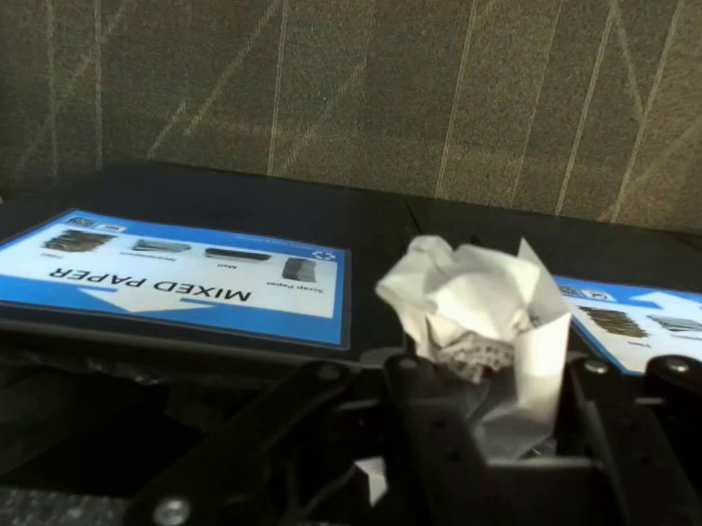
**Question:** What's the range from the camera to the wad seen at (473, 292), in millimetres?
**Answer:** Estimated at 134 mm.

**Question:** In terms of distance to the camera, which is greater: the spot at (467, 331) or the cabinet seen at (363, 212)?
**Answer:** That's the cabinet seen at (363, 212).

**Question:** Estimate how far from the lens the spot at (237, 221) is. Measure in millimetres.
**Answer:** About 608 mm.

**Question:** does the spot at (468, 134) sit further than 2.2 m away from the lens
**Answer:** no

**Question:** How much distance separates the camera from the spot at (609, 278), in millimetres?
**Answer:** Roughly 606 mm.

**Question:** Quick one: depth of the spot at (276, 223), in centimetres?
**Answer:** I'd estimate 62.5 cm.

